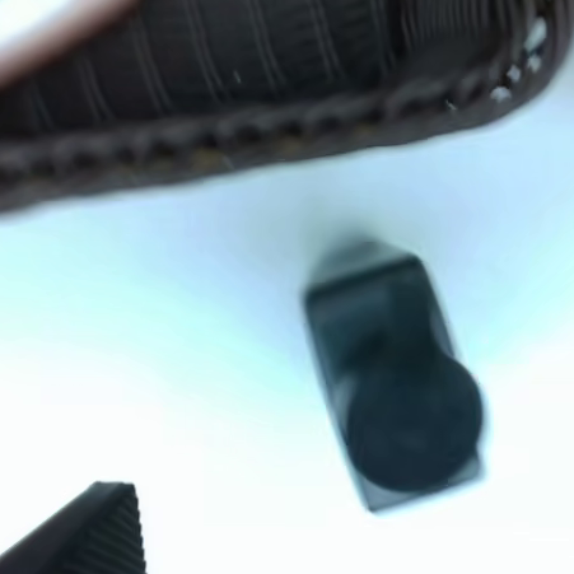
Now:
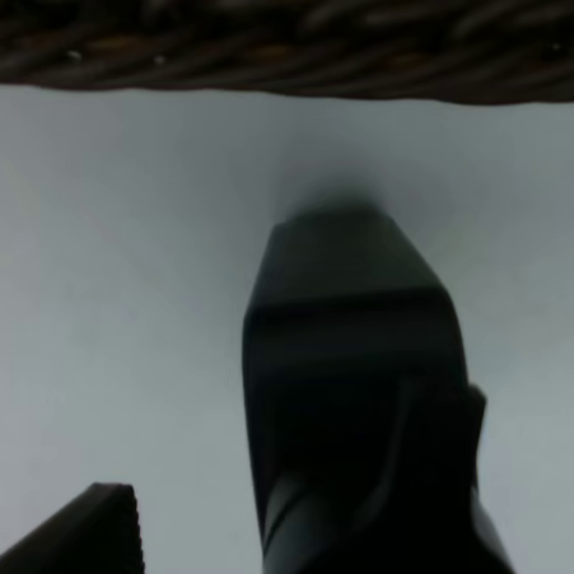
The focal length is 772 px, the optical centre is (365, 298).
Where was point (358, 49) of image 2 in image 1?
[335, 121]
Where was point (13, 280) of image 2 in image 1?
[134, 344]
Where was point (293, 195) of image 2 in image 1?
[320, 243]
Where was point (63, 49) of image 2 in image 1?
[175, 155]
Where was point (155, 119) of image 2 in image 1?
[215, 210]
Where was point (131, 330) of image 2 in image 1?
[222, 365]
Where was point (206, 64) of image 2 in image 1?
[253, 147]
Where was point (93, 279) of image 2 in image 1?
[189, 332]
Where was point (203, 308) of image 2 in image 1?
[270, 339]
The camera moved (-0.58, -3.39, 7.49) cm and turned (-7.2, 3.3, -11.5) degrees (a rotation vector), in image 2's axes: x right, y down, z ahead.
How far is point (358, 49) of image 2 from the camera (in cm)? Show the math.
In image 1: (335, 121)
Lens distortion: small
With the camera's turn undone = (335, 121) rotated by (7.2, -3.3, 11.5) degrees = (336, 8)
Disparity in y = 8 - 49 = -41 px
Pixels from centre = 8 - 298 = -290 px
Depth = (focal length * move down - pixels from centre * move ahead) / disparity = (772 * (-3.39) - (-290) * 7.49) / (-41) = (-2617.08 - (-2172.1)) / (-41) = -444.98 / (-41) = 10.9 cm
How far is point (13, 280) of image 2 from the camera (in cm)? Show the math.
In image 1: (134, 344)
Lens distortion: small
With the camera's turn undone = (134, 344) rotated by (7.2, -3.3, 11.5) degrees = (89, 195)
Disparity in y = 195 - 280 = -85 px
Pixels from centre = 195 - 298 = -103 px
Depth = (focal length * move down - pixels from centre * move ahead) / disparity = (772 * (-3.39) - (-103) * 7.49) / (-85) = (-2617.08 - (-771.47)) / (-85) = -1845.61 / (-85) = 21.7 cm
